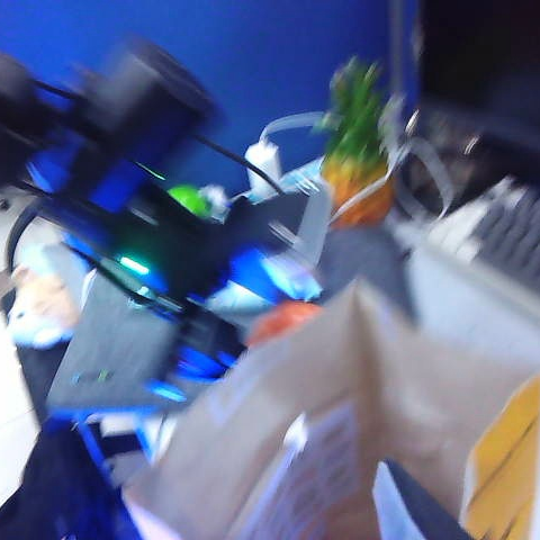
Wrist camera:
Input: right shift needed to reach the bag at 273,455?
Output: yes
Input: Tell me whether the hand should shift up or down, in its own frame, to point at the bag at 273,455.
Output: down
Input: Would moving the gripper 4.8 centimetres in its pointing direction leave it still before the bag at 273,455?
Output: yes
